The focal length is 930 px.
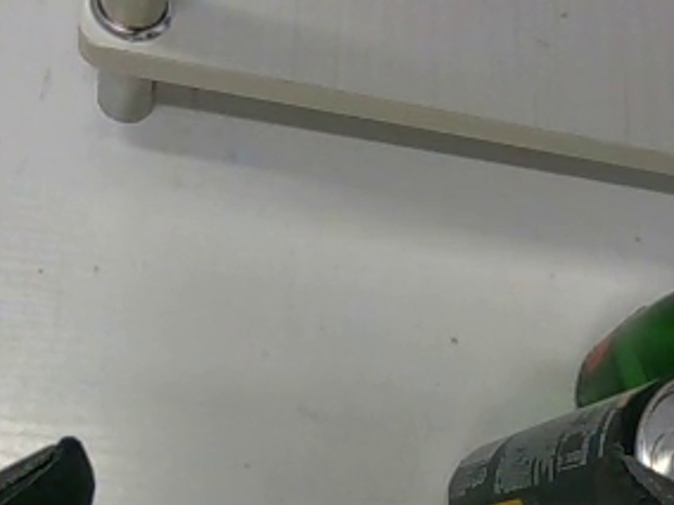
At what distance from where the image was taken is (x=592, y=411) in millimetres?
299

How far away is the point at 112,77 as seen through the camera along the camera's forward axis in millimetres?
401

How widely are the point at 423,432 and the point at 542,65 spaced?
0.552 feet

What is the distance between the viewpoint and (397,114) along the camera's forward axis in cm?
39.3

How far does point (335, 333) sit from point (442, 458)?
0.238 ft

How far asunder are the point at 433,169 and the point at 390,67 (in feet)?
0.250

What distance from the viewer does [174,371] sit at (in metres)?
0.386

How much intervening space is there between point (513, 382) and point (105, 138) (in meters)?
0.212

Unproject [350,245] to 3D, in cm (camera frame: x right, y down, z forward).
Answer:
(0.6, -0.2, 42.8)

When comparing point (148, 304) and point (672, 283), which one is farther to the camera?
point (672, 283)

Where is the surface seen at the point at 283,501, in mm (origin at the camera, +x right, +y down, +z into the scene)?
(-22, 103, 377)

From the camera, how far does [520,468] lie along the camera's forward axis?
0.328 meters

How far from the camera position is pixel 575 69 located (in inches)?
16.32

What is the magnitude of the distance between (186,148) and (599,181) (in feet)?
0.679

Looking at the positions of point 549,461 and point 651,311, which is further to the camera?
point 651,311

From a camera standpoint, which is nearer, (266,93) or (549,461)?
(549,461)

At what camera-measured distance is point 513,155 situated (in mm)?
468

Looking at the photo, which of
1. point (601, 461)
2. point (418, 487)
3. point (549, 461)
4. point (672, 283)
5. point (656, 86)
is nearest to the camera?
point (601, 461)

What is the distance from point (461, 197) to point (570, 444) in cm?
17.8

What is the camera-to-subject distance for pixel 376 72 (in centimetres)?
38.7

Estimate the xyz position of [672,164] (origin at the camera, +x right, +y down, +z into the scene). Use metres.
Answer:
(0.151, -0.039, 0.419)

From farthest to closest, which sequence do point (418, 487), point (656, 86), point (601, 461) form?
point (656, 86)
point (418, 487)
point (601, 461)

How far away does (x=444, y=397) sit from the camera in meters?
0.411
